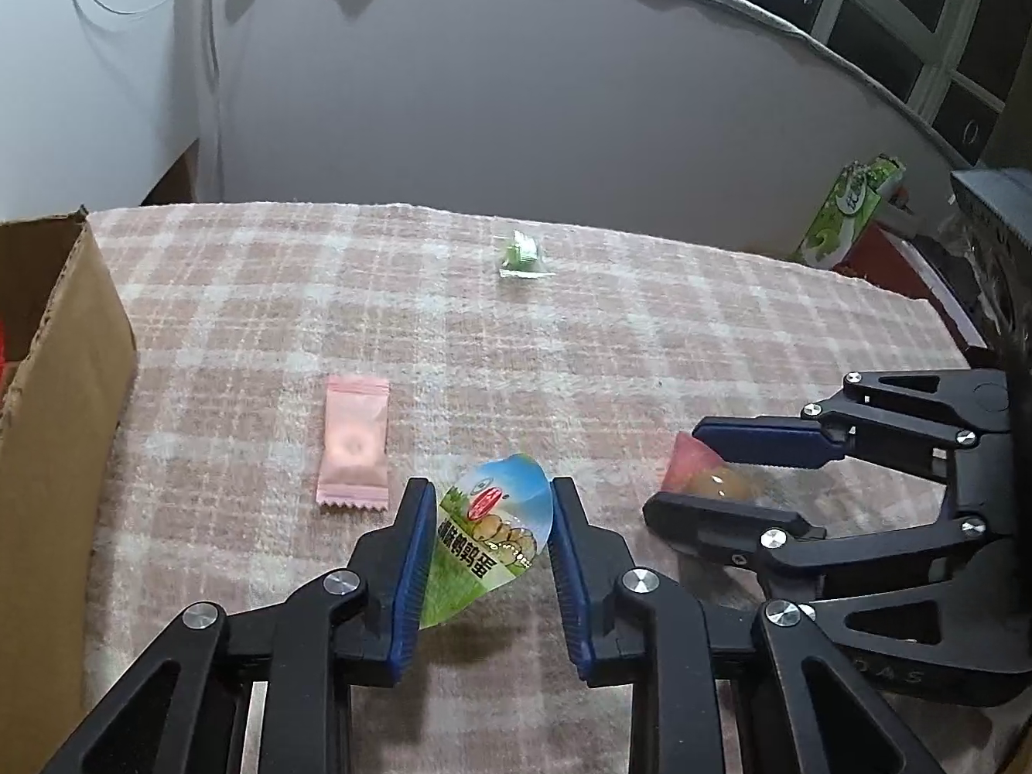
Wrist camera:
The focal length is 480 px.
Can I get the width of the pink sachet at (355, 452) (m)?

0.020 meters.

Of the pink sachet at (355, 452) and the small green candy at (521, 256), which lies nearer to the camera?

The pink sachet.

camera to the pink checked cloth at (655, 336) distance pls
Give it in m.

0.212 meters.

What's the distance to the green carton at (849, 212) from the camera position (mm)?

676 millimeters.

